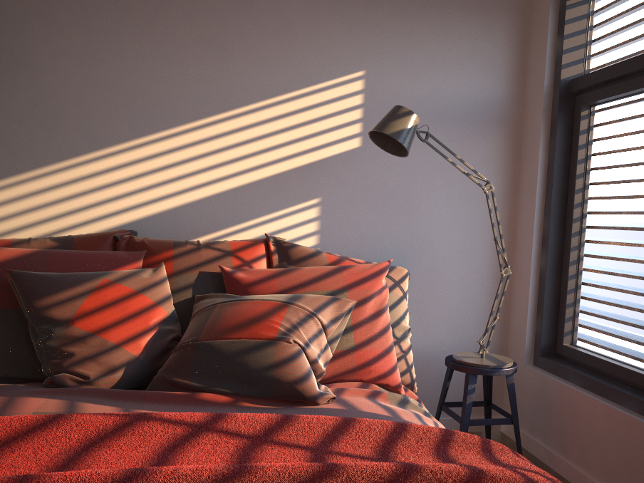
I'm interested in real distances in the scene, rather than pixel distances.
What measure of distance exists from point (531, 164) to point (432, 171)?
1.68 feet

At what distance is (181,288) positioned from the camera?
264 centimetres

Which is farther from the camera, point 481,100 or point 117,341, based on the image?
point 481,100

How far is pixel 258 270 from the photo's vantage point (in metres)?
2.67

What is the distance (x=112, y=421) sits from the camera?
57.2 inches

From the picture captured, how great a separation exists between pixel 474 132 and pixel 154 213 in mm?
1682

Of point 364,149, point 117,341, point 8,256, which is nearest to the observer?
point 117,341

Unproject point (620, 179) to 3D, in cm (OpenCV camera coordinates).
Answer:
(134, -28, 282)

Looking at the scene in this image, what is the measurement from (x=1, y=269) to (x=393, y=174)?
1.84m

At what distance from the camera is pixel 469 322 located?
3358mm

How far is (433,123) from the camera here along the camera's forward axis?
129 inches

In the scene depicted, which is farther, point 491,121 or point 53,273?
point 491,121

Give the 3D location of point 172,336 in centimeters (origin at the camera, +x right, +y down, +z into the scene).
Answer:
(-56, 35, 234)

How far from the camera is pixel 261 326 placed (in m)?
2.15

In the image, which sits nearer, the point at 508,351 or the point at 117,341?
the point at 117,341

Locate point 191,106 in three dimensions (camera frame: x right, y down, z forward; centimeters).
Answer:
(-62, -64, 305)

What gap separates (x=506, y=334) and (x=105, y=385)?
2.17 meters

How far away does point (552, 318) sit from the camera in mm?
3173

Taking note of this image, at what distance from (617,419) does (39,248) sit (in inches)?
97.5

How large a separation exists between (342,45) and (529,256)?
4.67ft

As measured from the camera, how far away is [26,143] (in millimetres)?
2918

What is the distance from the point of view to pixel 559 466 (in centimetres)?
284

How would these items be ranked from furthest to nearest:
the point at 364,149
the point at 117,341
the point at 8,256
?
the point at 364,149 > the point at 8,256 > the point at 117,341
